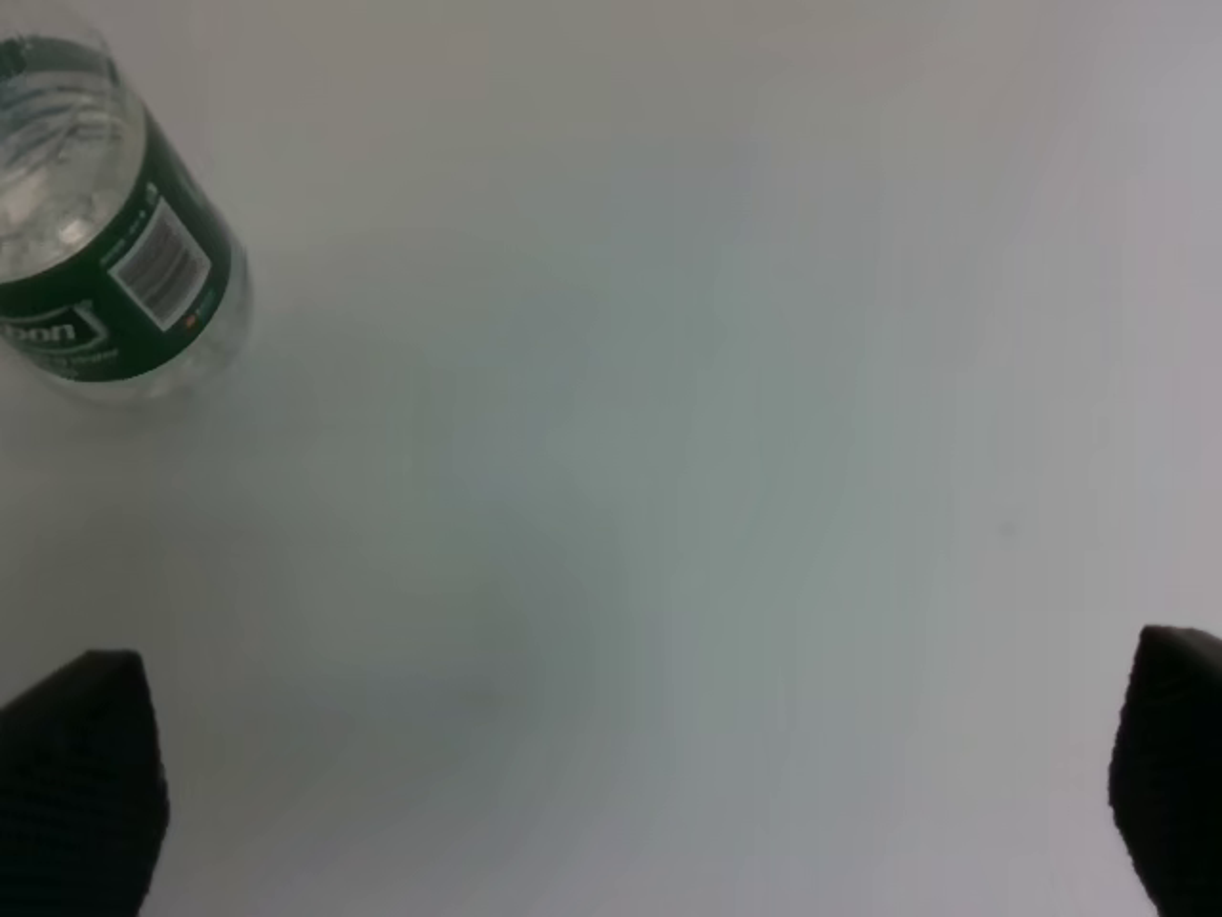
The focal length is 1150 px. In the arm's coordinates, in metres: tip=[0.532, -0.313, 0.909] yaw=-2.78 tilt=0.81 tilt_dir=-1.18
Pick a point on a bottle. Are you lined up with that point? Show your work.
Bottle: pixel (125, 277)
Going straight down, the gripper lands at: (649, 875)
Gap right in the picture: about -0.110 m
Gap up in the picture: about 0.119 m
Picture right, in the arm's axes = (cos(yaw), sin(yaw)) = (cos(-2.78), sin(-2.78)) = (-0.935, -0.354)
Picture up, in the arm's axes = (-sin(yaw), cos(yaw)) = (0.354, -0.935)
Move = gap right * picture right + gap up * picture up = -0.110 * (-0.935, -0.354) + 0.119 * (0.354, -0.935) = (0.145, -0.072) m
Goal = tip + move = (0.532, -0.313) + (0.145, -0.072) = (0.677, -0.385) m
Length of the move = sqrt(0.145^2 + (-0.072)^2) = 0.162 m
Lined up (within 0.02 m)? 0.162 >= 0.02, so no
